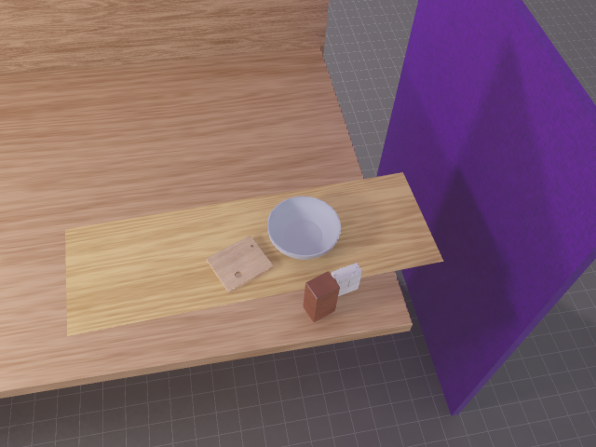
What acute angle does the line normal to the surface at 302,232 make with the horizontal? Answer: 90°.
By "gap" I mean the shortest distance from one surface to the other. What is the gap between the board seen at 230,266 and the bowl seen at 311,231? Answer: 23 mm.
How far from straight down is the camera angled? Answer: 35°.
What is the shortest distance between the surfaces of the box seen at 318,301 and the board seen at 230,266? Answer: 91 mm.
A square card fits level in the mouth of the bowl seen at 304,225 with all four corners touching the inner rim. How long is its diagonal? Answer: 129 mm.
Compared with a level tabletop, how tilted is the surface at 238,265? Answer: 0°.
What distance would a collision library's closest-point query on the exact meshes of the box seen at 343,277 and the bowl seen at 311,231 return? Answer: 52 mm.
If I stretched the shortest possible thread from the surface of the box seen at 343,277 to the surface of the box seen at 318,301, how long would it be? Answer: 11 mm.
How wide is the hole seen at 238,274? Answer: 14 mm.
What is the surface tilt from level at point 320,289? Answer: 0°.
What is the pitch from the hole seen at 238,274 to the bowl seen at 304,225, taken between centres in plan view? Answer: 146 mm.
